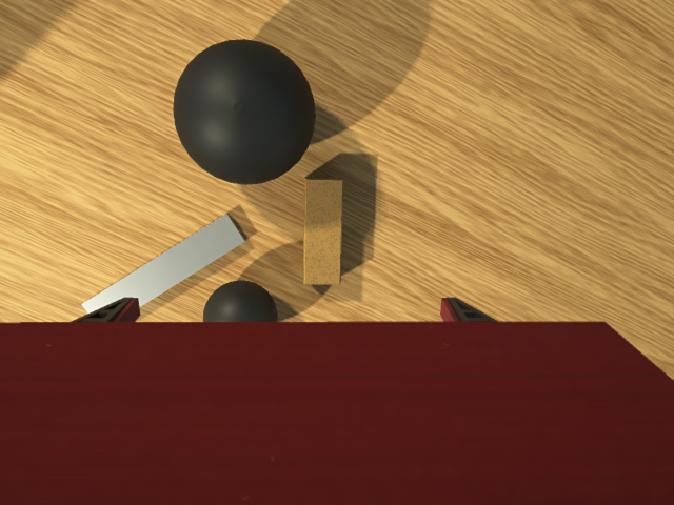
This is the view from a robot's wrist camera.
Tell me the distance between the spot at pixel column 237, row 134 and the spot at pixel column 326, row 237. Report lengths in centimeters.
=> approx. 8 cm
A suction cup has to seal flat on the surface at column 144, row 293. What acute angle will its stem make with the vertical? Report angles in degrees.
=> approx. 0°
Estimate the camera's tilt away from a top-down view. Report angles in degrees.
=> approx. 12°
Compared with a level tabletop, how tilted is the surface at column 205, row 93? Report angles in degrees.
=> approx. 25°
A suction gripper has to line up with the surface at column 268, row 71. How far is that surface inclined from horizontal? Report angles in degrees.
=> approx. 37°
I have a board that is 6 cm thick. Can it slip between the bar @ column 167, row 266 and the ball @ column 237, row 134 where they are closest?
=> nope
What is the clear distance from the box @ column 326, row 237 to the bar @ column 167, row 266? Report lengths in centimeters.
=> approx. 3 cm
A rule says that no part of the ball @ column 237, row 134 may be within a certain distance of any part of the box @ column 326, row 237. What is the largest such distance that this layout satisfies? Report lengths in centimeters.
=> approx. 1 cm
